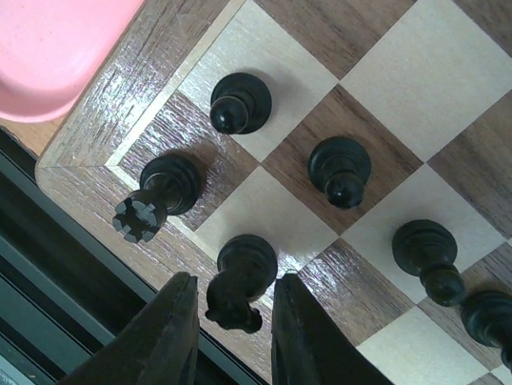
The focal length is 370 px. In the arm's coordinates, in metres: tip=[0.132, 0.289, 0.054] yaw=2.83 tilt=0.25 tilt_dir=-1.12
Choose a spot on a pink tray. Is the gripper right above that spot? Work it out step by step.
Pink tray: at (21, 48)
Where the gripper would land: (238, 294)
Error right in the picture ≈ -0.085 m
Error up in the picture ≈ 0.061 m
Picture right, in the arm's axes = (cos(yaw), sin(yaw)) = (cos(2.83), sin(2.83)) = (-0.952, 0.307)
Picture up, in the arm's axes = (-sin(yaw), cos(yaw)) = (-0.307, -0.952)
Move = error right × picture right + error up × picture up = -0.085 × (-0.952, 0.307) + 0.061 × (-0.307, -0.952) = (0.062, -0.084) m
Goal = tip + move = (0.132, 0.289) + (0.062, -0.084) = (0.194, 0.205) m
Distance to move = √(0.062² + (-0.084)²) = 0.104 m
Lined up (within 0.02 m)? 0.104 ≥ 0.02, so no
